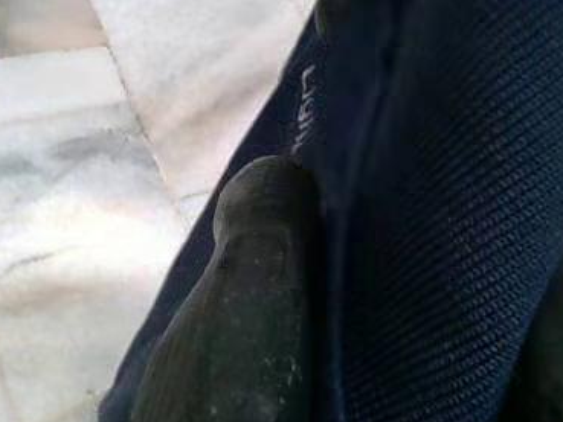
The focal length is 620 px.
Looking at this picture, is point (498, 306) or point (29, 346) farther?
point (29, 346)

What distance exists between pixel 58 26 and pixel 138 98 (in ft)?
0.627

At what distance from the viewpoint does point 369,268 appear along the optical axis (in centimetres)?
6.3

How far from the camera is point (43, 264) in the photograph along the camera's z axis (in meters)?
0.858

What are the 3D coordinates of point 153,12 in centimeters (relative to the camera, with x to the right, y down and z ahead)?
(-21.6, -33.5, 103.9)

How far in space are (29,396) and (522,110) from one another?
33.24 inches

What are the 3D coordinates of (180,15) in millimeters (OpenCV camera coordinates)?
(-170, -332, 1041)

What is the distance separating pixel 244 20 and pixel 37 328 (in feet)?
1.919

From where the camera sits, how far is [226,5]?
1062mm

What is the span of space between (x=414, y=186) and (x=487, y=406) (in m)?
0.022

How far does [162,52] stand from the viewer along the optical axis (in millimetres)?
1010

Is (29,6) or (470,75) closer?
(470,75)

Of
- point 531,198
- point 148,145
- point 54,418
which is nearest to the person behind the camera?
point 531,198

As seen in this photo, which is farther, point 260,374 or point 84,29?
point 84,29

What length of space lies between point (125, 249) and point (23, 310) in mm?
146

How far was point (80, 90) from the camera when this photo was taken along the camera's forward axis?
0.968m

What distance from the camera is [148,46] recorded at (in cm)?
101.2

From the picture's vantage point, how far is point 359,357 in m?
0.062

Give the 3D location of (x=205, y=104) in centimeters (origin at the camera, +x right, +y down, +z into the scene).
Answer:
(-12.0, -17.0, 97.9)

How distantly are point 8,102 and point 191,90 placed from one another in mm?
271

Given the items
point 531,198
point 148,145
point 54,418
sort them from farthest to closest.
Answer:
point 148,145 > point 54,418 > point 531,198

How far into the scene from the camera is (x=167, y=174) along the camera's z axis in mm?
926

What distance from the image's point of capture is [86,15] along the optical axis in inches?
40.38
